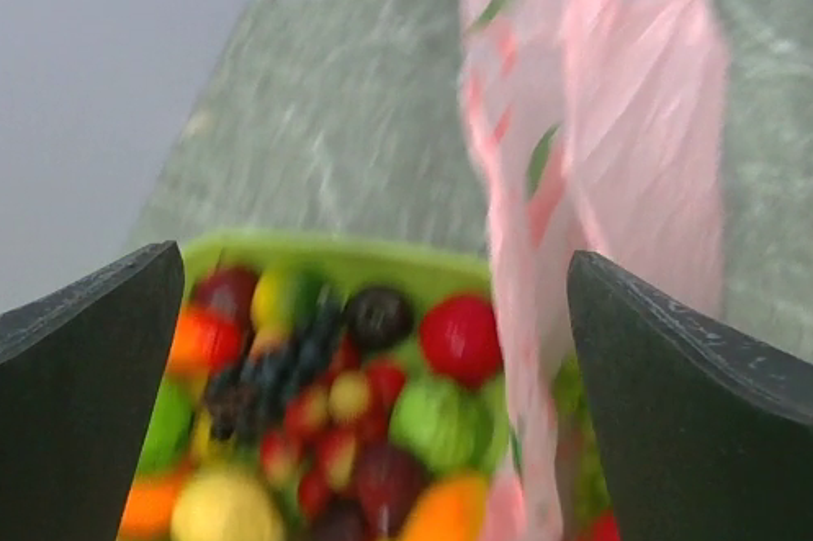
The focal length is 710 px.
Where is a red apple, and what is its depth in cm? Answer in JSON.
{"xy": [280, 447], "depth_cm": 54.3}
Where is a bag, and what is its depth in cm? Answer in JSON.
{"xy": [594, 61], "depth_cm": 30.1}
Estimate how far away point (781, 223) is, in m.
0.59
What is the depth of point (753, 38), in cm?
70.7
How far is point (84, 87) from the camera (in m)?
0.74
